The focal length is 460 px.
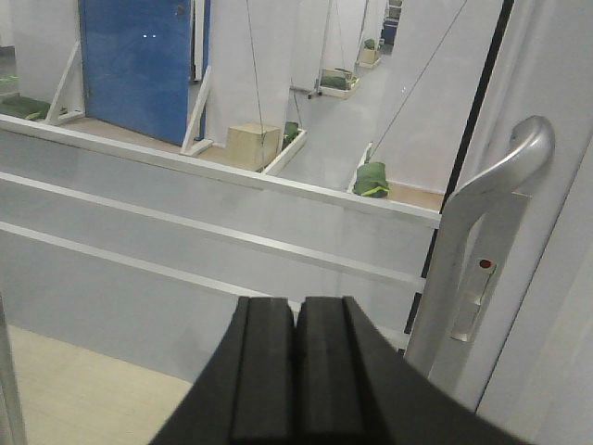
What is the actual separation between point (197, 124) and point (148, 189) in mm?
92

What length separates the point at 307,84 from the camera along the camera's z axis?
1.297 feet

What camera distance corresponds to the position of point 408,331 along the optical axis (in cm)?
46.1

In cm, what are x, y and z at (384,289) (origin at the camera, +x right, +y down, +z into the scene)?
(8.2, 7.9, 44.7)

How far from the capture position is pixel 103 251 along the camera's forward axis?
0.518m

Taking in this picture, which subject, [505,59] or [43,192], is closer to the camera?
[505,59]

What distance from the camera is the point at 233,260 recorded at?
477mm

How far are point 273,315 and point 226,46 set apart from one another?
0.345 metres

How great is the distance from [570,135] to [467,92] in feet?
0.266

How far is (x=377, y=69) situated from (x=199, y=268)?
272 mm

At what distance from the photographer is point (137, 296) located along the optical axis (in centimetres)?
53.0

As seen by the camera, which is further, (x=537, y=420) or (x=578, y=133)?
(x=537, y=420)

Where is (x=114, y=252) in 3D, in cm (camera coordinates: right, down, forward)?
(-20.8, 5.0, 51.4)

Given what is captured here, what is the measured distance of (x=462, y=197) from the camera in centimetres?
33.3

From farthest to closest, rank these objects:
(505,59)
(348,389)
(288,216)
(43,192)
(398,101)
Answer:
(43,192) > (288,216) > (398,101) > (505,59) > (348,389)

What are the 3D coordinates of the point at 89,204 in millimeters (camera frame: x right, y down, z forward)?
(-228, -4, 498)

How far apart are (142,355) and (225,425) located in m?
0.551

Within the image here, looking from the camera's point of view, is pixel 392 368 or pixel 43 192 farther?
pixel 43 192

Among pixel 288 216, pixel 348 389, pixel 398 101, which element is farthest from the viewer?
pixel 288 216

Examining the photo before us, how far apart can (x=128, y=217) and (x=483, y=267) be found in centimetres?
35.5

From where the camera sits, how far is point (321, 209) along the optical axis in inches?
16.87

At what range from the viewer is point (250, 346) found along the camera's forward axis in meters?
0.095

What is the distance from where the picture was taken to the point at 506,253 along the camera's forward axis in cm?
38.7
